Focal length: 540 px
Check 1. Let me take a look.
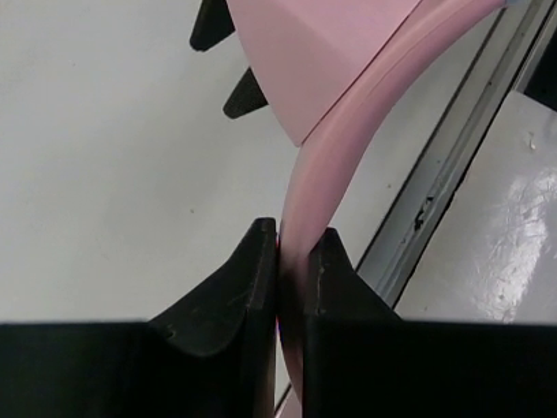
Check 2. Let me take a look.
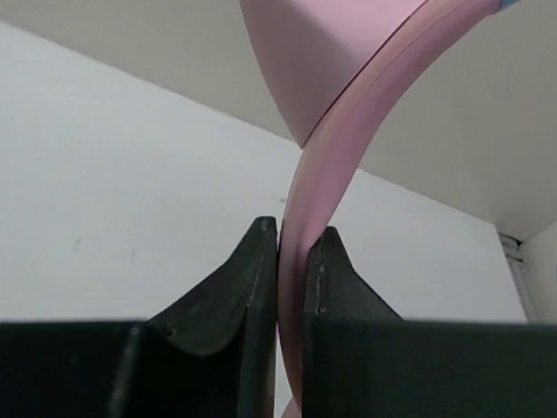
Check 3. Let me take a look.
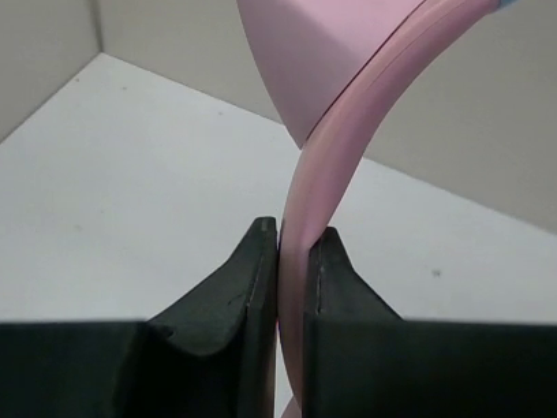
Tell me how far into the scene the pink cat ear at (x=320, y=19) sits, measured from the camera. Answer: Its depth is about 119 millimetres.
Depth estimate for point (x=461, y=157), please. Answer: Looks like 710 millimetres.
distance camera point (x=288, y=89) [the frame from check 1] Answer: Roughly 125 millimetres from the viewpoint.
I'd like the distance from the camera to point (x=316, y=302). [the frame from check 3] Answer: 89 millimetres.
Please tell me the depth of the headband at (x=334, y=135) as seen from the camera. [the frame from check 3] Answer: About 120 millimetres.
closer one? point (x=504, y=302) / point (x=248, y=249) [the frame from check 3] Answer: Point (x=248, y=249), I think.
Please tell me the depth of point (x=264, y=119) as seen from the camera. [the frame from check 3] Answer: Somewhere near 793 millimetres.
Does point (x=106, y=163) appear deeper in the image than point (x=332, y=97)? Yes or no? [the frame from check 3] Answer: Yes.
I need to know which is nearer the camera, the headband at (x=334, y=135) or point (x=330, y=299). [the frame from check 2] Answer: Point (x=330, y=299) is in front.
